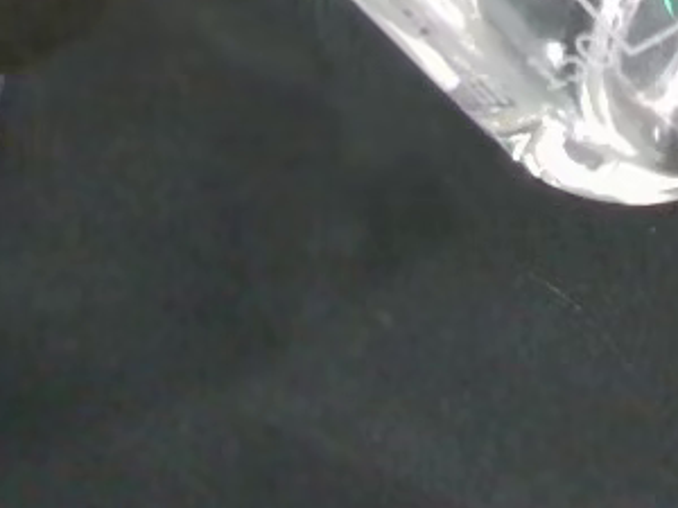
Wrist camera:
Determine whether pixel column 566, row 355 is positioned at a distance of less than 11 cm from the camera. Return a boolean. false
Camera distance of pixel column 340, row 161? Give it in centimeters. 25.6
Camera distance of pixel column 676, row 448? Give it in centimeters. 24.9
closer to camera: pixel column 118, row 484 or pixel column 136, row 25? pixel column 118, row 484
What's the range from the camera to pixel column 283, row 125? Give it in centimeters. 25.6
